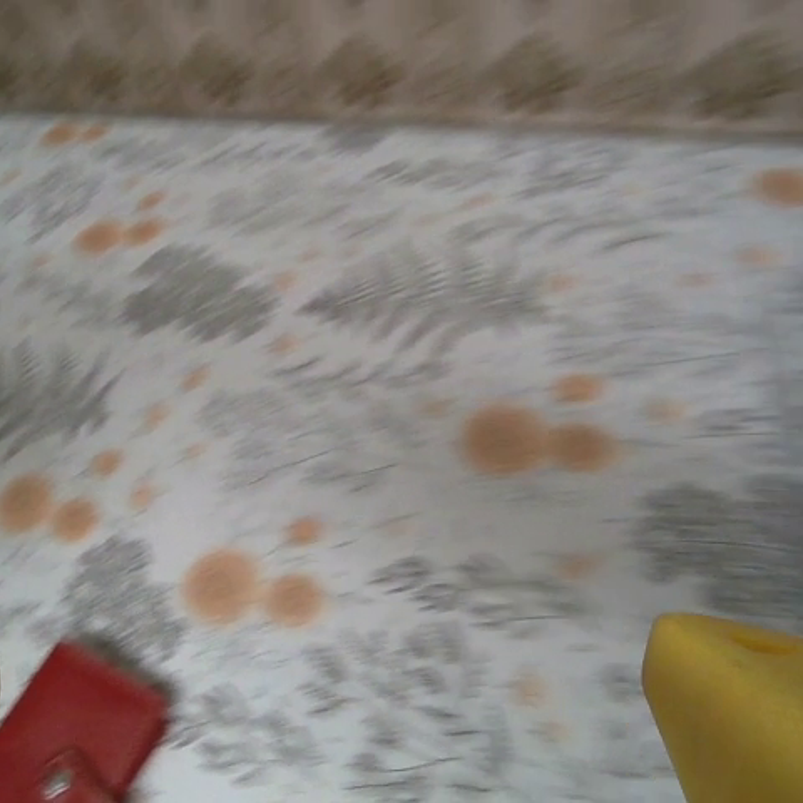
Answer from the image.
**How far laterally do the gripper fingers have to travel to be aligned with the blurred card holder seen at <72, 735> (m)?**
left by 0.117 m

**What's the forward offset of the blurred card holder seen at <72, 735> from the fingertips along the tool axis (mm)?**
about 148 mm

